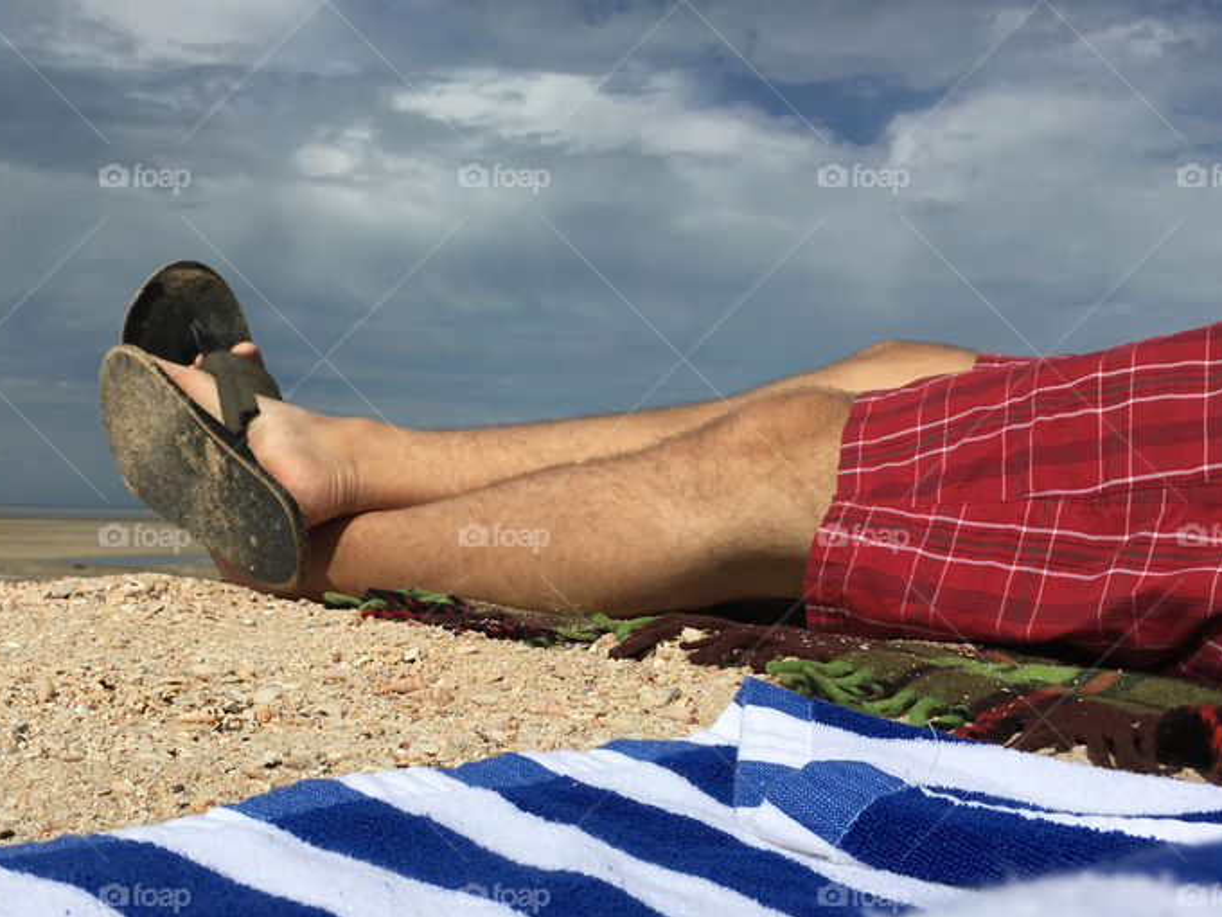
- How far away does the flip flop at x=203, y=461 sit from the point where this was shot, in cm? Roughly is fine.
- Around 154 cm.
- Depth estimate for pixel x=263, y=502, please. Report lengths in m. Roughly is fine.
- Around 1.52 m.
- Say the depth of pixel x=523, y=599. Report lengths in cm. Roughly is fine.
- Around 144 cm.
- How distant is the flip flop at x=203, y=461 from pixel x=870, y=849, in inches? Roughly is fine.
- Around 34 in.
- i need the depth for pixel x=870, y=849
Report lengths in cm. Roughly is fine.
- Around 81 cm.
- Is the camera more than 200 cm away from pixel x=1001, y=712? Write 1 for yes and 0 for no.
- 0
